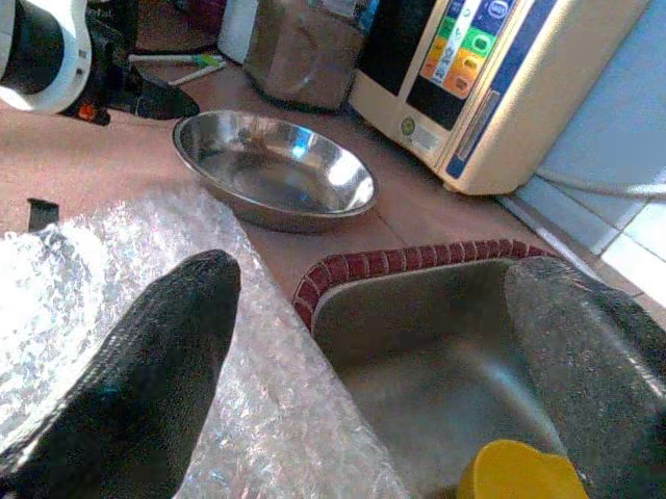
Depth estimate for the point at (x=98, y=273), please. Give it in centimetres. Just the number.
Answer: 18.1
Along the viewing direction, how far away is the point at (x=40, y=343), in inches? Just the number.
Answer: 5.9
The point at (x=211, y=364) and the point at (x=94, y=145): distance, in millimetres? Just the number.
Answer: 290
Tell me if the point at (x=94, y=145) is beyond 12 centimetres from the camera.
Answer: yep
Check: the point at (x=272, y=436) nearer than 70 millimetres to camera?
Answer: nope
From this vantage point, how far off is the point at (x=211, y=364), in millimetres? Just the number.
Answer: 81
